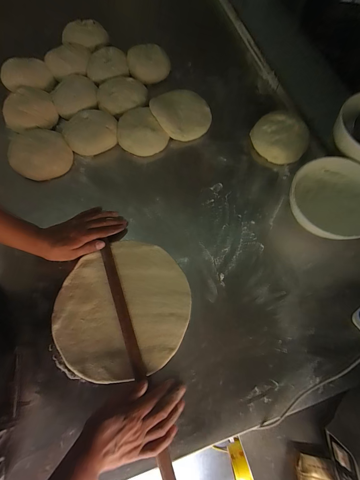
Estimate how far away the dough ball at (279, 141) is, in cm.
55.0
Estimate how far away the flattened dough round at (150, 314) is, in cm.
44.5
